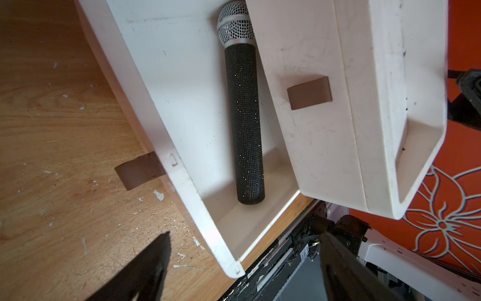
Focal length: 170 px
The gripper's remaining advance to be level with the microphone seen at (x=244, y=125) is 0.137 meters.
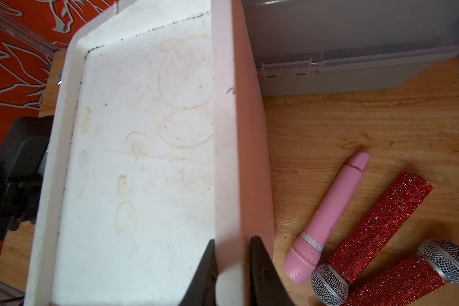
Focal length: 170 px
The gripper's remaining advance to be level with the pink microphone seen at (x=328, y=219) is 0.144 meters.
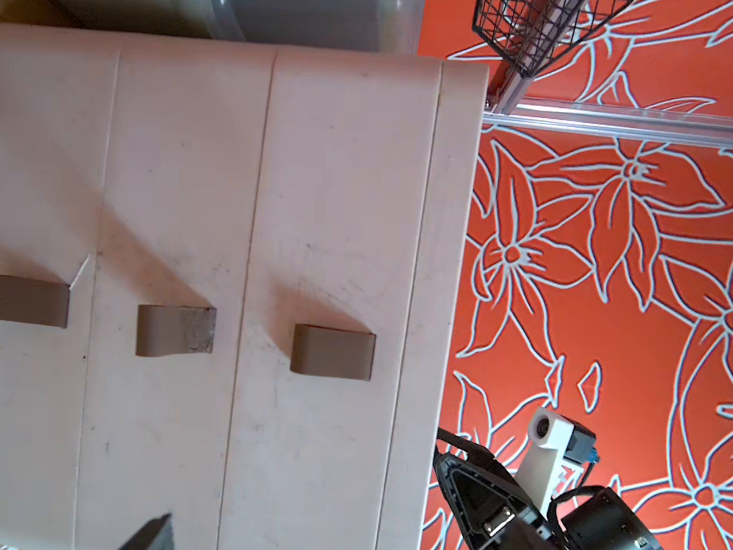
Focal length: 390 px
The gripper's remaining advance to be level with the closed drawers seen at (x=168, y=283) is 0.108 meters.
